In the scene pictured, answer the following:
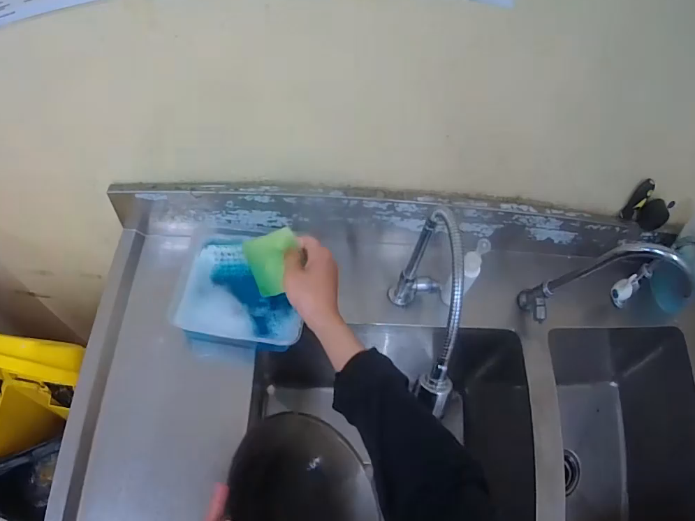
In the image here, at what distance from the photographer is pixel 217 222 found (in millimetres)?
708

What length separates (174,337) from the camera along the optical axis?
2.031 feet

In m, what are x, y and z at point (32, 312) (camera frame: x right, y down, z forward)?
(-0.883, 0.150, 0.984)

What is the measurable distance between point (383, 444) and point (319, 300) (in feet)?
0.58

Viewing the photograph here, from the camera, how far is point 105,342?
0.59 metres

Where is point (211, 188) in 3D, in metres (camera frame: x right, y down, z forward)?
(-0.210, -0.115, 0.650)

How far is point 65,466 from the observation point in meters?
0.46

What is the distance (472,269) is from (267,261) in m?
0.31

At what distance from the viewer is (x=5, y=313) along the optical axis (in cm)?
98.4

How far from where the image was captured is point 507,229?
879 millimetres

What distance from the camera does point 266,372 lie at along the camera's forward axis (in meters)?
0.81

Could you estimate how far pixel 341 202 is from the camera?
683 mm

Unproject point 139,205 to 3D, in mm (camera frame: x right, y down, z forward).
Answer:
(-364, -101, 696)

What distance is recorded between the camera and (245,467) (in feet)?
1.44

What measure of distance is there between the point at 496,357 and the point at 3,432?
3.657 ft
